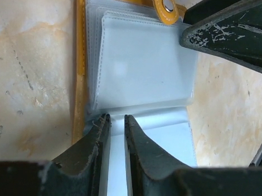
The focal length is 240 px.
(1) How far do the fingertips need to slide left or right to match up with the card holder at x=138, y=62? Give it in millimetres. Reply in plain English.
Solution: The TCP must translate sideways to align with the card holder at x=138, y=62, by 13 mm to the right.
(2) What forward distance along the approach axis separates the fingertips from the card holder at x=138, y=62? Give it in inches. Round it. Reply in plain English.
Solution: In the pointing direction, the distance still to close between the jaws and the card holder at x=138, y=62 is 1 in.
